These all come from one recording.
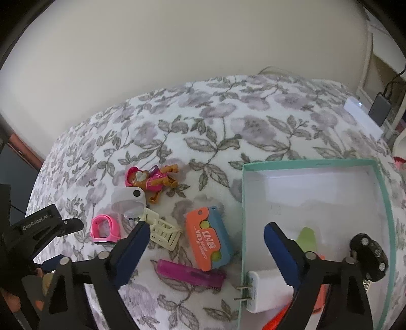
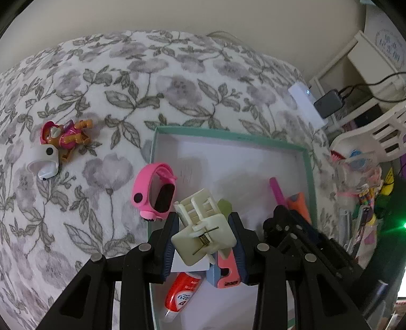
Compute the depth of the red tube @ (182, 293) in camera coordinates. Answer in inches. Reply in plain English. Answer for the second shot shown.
Measured from the camera, the red tube @ (182, 293) is 5.0 inches away.
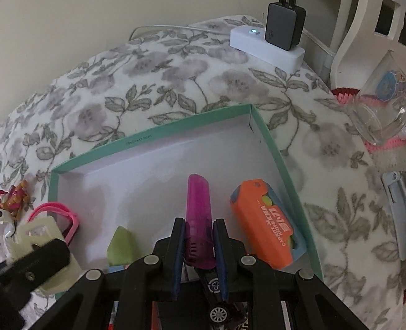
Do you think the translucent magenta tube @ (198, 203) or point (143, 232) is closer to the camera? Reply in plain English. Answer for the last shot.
In the comparison between the translucent magenta tube @ (198, 203) and point (143, 232), the closer to the camera is the translucent magenta tube @ (198, 203).
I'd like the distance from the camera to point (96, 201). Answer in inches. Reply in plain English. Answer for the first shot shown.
The camera is separated from point (96, 201) by 9.4 inches.
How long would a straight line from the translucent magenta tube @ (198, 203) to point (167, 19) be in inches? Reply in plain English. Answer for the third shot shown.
The distance from the translucent magenta tube @ (198, 203) to point (167, 19) is 16.0 inches.
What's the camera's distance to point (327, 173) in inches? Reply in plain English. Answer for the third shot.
The range from the camera to point (327, 173) is 6.4 inches.
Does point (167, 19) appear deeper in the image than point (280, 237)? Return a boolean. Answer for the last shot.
True
